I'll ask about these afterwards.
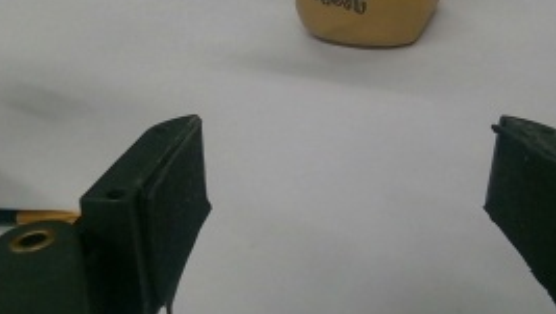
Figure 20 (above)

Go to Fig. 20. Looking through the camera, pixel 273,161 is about 20.8 cm away.
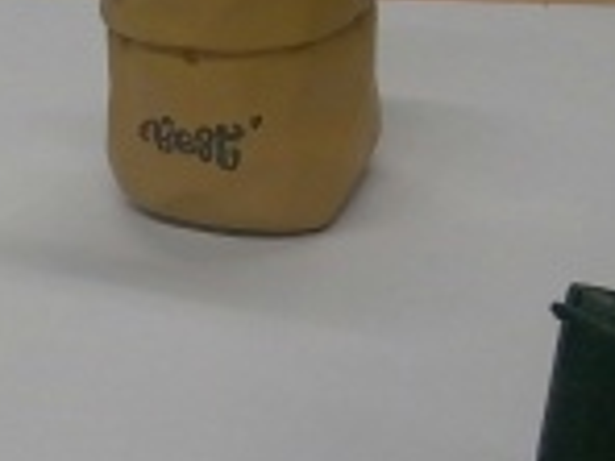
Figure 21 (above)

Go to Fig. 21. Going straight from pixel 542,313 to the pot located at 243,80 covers 9.6 cm.
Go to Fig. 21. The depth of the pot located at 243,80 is 24.0 cm.
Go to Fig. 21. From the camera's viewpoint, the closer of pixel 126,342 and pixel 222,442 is pixel 222,442.
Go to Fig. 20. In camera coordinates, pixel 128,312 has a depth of 7.7 cm.
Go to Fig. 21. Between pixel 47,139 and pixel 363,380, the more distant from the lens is pixel 47,139.
